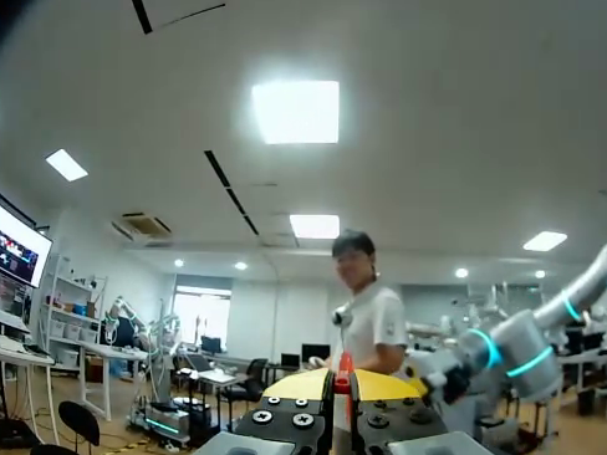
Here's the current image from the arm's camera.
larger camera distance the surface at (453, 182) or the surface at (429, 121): surface at (453, 182)
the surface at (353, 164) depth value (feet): 7.5
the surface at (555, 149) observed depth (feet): 5.0
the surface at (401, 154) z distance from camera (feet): 6.9
